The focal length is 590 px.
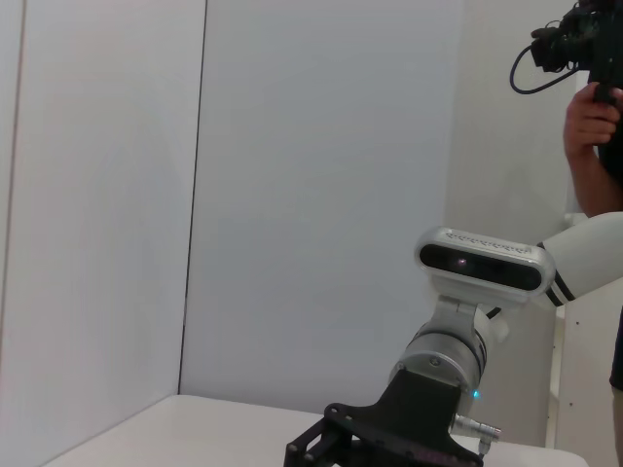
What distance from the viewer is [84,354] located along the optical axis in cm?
66.2

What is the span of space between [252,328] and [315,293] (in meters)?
0.11

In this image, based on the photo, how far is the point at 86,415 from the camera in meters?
0.68

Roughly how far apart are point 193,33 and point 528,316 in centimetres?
122.1

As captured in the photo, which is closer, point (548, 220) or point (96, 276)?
point (96, 276)

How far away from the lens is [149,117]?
755 millimetres

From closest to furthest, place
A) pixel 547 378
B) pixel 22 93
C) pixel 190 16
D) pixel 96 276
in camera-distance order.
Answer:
pixel 22 93, pixel 96 276, pixel 190 16, pixel 547 378

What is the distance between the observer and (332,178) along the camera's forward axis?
34.34 inches

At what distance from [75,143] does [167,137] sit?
0.20m

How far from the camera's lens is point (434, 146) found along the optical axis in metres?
0.85

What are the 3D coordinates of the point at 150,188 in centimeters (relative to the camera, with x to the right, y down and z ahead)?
(-20.0, -6.3, 77.0)

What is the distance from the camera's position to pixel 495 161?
1669mm

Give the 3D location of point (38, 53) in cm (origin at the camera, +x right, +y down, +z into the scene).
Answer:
(-24.3, -16.8, 54.7)

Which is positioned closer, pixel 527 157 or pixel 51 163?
pixel 51 163

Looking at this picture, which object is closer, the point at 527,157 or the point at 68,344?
the point at 68,344

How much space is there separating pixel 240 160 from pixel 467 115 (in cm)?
97.9

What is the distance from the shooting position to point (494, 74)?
1.66 metres

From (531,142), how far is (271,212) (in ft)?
3.46

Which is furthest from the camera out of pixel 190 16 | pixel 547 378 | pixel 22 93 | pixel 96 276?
pixel 547 378

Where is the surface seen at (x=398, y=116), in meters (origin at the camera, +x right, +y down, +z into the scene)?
(0.136, -0.175, 0.861)

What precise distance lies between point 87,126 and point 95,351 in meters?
0.25

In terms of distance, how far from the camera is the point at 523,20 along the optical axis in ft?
5.41

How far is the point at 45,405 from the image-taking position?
60.7cm
